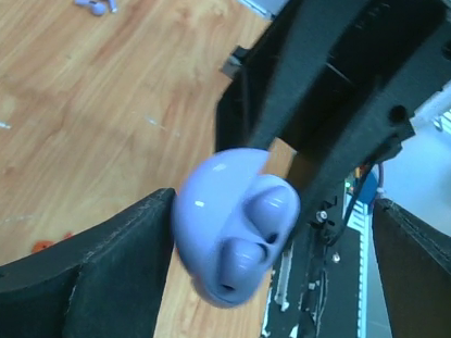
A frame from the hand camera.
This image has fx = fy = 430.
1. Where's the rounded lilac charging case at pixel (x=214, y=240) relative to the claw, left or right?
Left
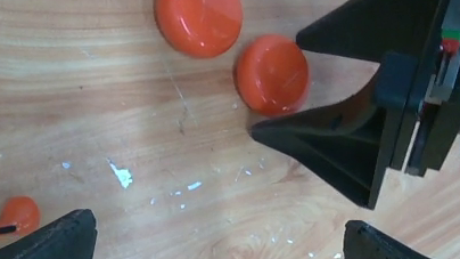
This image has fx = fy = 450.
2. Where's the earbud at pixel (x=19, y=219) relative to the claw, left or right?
Left
